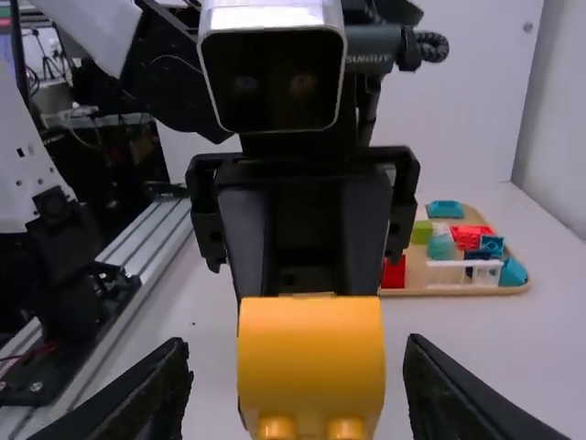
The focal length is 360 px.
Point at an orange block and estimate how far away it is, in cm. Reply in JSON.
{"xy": [312, 340], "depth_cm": 7.6}
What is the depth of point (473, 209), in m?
0.676
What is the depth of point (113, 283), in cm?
48.8
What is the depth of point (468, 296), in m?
0.477
